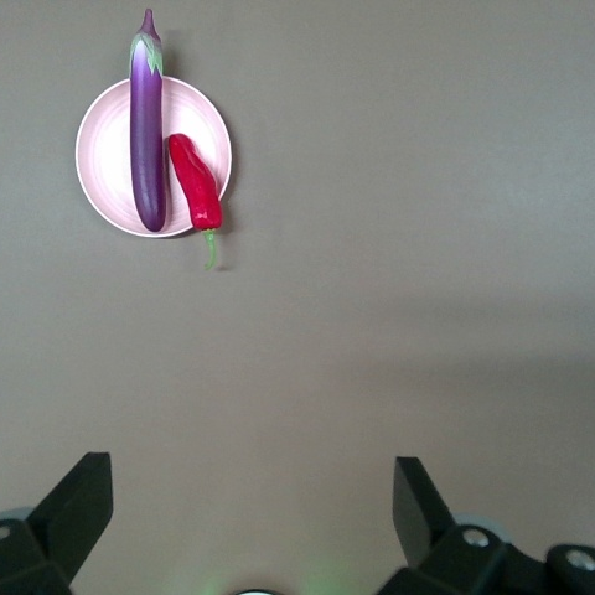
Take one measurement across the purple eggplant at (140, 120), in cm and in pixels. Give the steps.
Physical size ≈ 3.6 cm
Opposite edges: (130, 120), (161, 120)
Apparent size = 161 − 130 = 31 px
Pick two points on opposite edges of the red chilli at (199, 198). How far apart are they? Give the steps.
Physical size ≈ 3.7 cm
Opposite edges: (187, 203), (217, 193)
Apparent size = √((217 − 187)² + (203 − 193)²) = 32 px
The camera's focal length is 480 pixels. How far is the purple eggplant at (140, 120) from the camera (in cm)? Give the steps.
Depth = focal length × physical size / apparent size = 480 × 3.6 / 31 = 55.7 cm
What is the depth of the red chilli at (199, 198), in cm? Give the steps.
Depth = focal length × physical size / apparent size = 480 × 3.7 / 32 = 55.5 cm
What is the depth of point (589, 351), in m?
0.637
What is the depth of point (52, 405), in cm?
67.9
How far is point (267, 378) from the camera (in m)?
0.661
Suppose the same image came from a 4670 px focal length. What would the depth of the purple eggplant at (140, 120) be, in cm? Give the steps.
Depth = focal length × physical size / apparent size = 4670 × 3.6 / 31 = 542.3 cm
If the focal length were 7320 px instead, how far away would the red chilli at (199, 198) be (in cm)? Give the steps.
Depth = focal length × physical size / apparent size = 7320 × 3.7 / 32 = 846.4 cm
